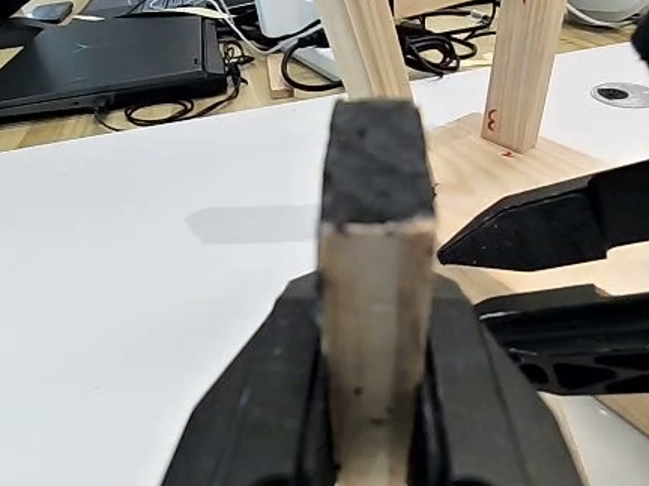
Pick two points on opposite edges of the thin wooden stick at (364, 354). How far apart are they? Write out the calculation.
True span ≈ 1.3 cm
Endpoints: (323, 352), (424, 359)
Apparent span = √((424 − 323)² + (359 − 352)²) = 101 px
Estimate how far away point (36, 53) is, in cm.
58.5
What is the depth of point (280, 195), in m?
0.325
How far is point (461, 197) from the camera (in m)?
0.264
